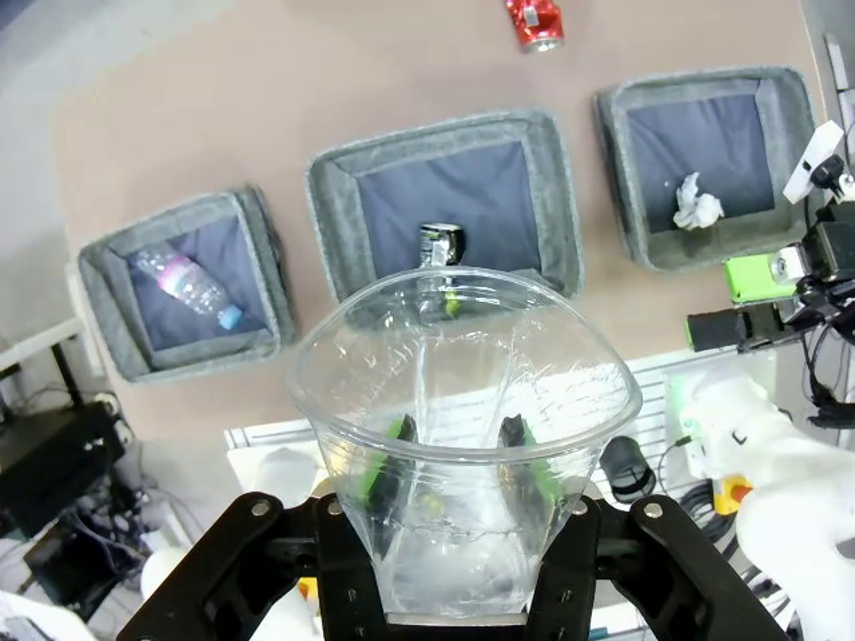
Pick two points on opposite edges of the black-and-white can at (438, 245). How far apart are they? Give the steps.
True size: about 5.2 cm
Opposite edges: (421, 245), (464, 245)
Size in pixels = 464 - 421 = 43 px
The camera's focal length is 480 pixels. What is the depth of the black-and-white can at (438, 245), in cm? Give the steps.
Depth = focal length * true size / size in pixels = 480 * 5.2 / 43 = 58.0 cm
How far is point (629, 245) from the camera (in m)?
0.56
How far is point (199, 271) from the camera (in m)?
0.59
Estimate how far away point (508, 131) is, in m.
0.54
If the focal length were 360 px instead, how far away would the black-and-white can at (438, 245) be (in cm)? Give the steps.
Depth = focal length * true size / size in pixels = 360 * 5.2 / 43 = 43.5 cm
